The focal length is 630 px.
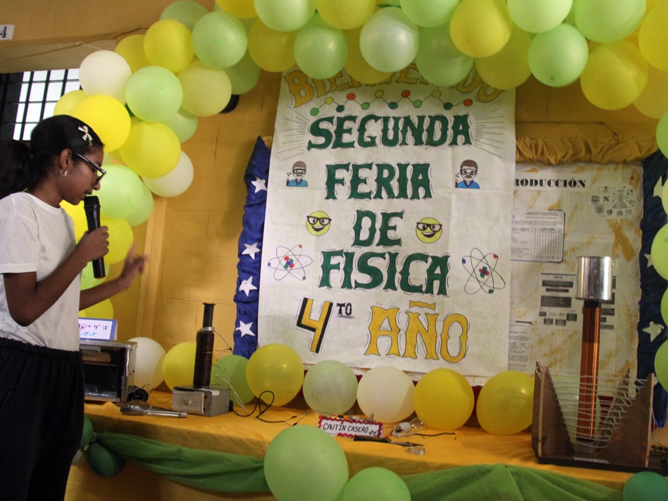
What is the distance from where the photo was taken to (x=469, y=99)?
270 centimetres

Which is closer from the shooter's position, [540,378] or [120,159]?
[540,378]

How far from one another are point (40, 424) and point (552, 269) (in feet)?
6.33

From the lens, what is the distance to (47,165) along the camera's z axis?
1.71m

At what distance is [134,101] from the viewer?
2451 mm

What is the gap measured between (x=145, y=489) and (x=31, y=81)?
3454 millimetres

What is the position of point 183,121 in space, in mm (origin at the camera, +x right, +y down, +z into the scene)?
(-655, -563, 2720)

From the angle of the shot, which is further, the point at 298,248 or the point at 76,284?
the point at 298,248

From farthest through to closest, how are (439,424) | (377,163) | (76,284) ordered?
(377,163) > (439,424) > (76,284)

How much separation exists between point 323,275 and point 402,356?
1.61ft

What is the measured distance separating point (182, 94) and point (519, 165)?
4.70ft

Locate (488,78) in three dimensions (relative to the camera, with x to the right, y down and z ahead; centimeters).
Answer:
(60, -67, 245)

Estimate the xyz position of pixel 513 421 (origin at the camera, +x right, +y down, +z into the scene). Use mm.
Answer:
(631, 599, 2219)

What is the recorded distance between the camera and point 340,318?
272cm

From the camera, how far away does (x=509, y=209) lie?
2.59 m

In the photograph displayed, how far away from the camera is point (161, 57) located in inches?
101

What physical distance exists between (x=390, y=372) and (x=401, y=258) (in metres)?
0.51

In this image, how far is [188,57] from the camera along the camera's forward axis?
103 inches

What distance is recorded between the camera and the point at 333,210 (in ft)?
9.20

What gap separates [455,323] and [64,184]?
5.22ft

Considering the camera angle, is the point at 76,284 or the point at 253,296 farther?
the point at 253,296

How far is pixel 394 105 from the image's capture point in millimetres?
2792

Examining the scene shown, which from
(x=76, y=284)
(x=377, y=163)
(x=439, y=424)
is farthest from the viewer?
(x=377, y=163)
